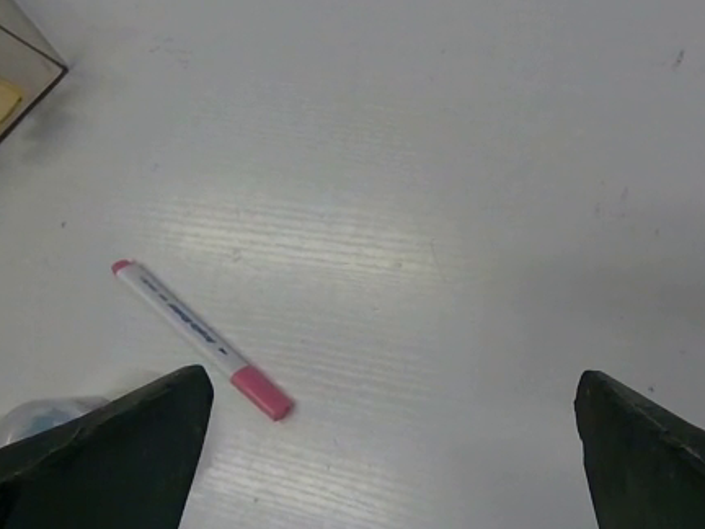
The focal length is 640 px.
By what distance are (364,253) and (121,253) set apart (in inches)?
5.43

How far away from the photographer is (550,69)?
31.0cm

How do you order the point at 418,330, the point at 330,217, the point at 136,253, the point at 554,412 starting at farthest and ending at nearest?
1. the point at 136,253
2. the point at 330,217
3. the point at 418,330
4. the point at 554,412

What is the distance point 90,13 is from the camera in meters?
0.39

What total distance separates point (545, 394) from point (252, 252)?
0.17 m

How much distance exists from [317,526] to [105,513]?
0.23 m

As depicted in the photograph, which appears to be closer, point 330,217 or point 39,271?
point 330,217

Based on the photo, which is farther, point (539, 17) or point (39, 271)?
point (39, 271)

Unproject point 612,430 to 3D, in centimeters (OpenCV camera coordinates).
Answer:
(4.9, 3.1, 11.5)

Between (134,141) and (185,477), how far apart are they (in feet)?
0.90

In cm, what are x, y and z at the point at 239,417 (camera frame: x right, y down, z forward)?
(-5.8, 7.8, 33.1)

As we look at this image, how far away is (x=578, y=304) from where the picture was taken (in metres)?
0.29

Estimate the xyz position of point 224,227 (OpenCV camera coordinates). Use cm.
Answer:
(-6.7, -1.9, 34.8)

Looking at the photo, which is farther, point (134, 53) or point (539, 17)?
point (134, 53)

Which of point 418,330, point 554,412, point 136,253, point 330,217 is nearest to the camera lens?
point 554,412

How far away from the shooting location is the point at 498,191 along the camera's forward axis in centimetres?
30.9

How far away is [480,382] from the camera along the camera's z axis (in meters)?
0.30

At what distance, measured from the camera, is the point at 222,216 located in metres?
0.35

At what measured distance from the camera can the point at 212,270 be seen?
347mm

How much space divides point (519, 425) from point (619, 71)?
0.574 feet

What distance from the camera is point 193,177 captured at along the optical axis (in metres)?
0.36

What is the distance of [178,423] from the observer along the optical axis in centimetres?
13.4

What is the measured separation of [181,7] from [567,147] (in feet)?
0.74
